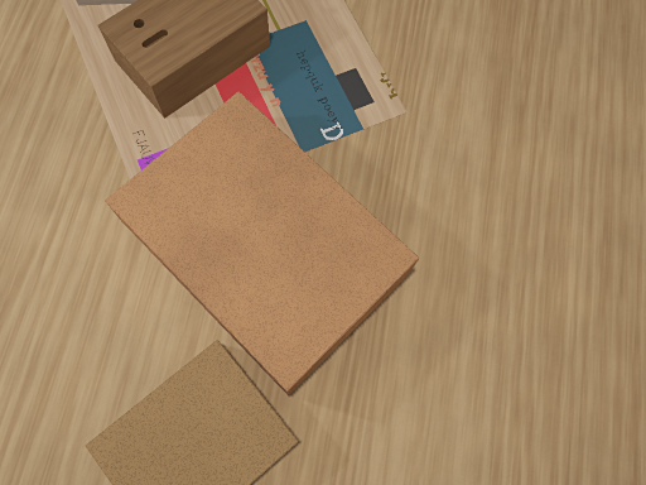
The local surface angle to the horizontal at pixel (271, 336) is 0 deg.
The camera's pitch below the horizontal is 71 deg.
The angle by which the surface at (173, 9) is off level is 0 deg.
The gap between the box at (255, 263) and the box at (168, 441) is 9 millimeters.
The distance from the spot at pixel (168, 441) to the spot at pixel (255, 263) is 131 millimeters.
